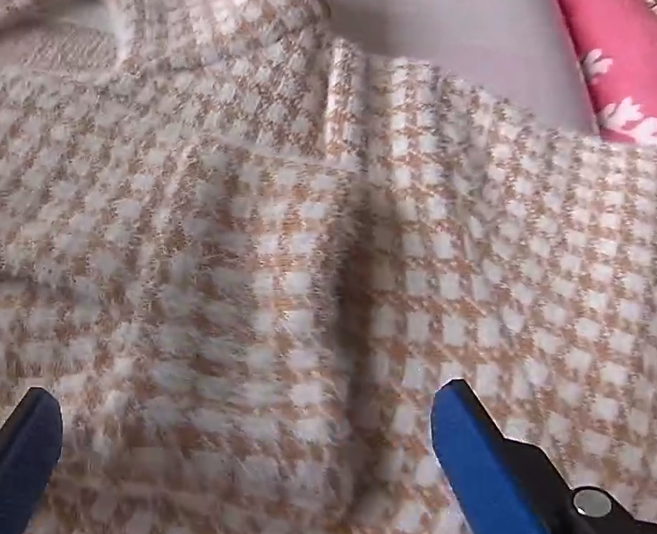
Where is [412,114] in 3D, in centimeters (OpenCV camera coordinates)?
(3.4, -6.0, 21.3)

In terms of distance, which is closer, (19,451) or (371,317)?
(19,451)

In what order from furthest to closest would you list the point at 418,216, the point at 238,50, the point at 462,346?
the point at 238,50
the point at 418,216
the point at 462,346

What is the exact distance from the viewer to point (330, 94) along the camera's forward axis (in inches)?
8.46

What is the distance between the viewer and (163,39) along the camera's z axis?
0.22 metres

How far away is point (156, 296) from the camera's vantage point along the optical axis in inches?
5.95

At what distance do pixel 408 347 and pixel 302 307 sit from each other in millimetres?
36

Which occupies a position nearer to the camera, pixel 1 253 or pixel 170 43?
pixel 1 253

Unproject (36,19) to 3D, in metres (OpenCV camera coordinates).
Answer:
(-0.142, -0.125, 0.226)

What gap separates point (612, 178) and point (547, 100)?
74 mm

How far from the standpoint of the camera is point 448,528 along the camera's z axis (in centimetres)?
13.1

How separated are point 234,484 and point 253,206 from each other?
85mm

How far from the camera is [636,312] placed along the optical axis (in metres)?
0.16

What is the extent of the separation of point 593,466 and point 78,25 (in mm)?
282

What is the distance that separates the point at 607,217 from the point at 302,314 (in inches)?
4.65

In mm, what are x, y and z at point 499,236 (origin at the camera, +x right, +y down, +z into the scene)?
(60, -10, 187)

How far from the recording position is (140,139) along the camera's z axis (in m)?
0.18

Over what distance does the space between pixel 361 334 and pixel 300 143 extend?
85mm

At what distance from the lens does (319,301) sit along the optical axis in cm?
15.5

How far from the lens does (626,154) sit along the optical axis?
19.9cm

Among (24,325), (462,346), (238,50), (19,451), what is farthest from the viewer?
(238,50)

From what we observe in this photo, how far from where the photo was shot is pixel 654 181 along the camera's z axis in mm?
186

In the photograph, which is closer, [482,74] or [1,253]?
[1,253]
